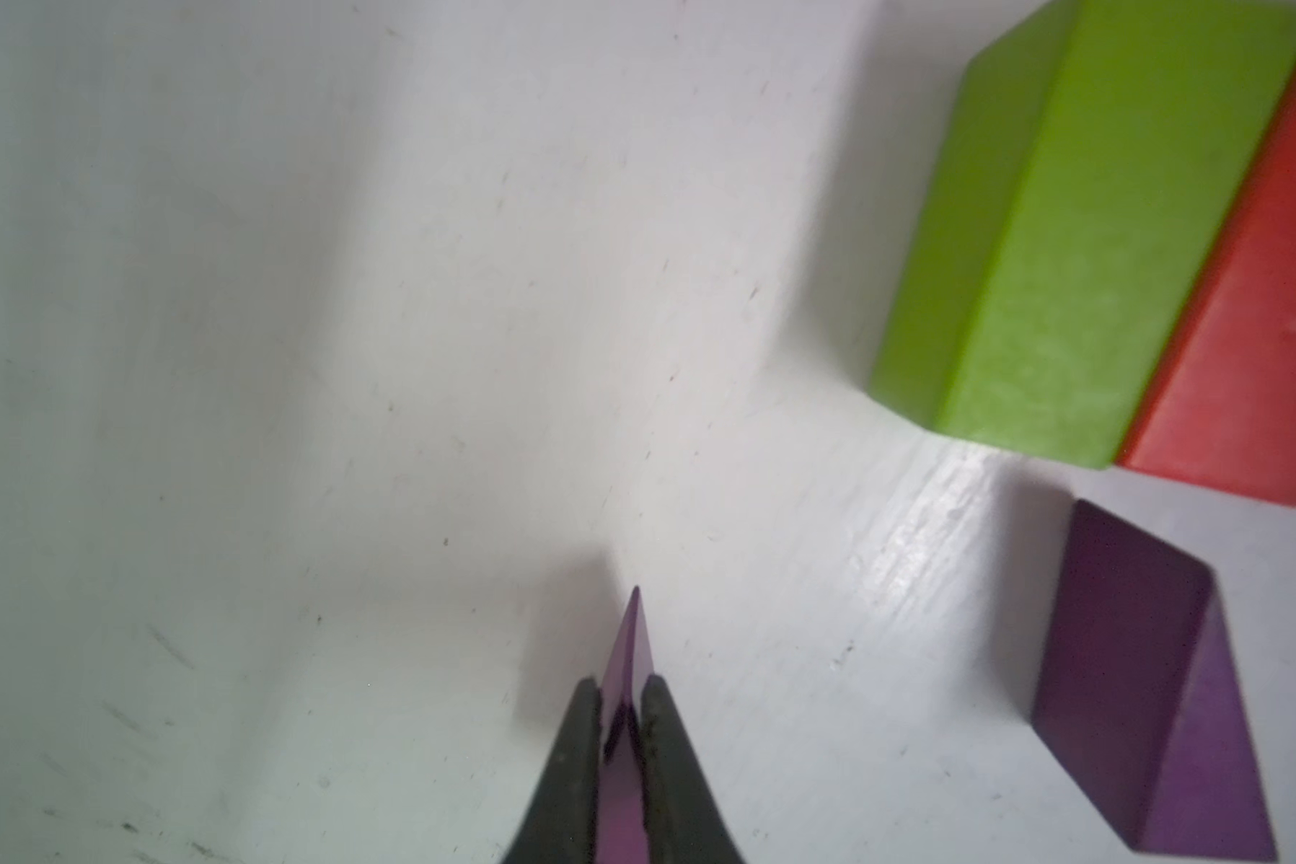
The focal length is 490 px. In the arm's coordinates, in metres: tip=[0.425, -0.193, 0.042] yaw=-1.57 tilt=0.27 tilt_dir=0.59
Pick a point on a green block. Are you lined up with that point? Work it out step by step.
Green block: pixel (1116, 106)
Going straight down, the gripper lands at: (636, 637)
Offset right in the image ≈ 0.067 m
Offset up in the image ≈ 0.095 m
Image right, in the arm's axes = (cos(yaw), sin(yaw)) = (cos(-1.57), sin(-1.57)) = (0.001, -1.000)
Image up, in the arm's axes = (-sin(yaw), cos(yaw)) = (1.000, 0.001)
Move = offset right · image right + offset up · image up = 0.067 · (0.001, -1.000) + 0.095 · (1.000, 0.001) = (0.095, -0.067) m
New position = tip + move = (0.425, -0.193) + (0.095, -0.067) = (0.520, -0.260) m
Length of the move = √(0.095² + (-0.067)²) = 0.116 m
Lined up (within 0.02 m)? 0.116 ≥ 0.02, so no
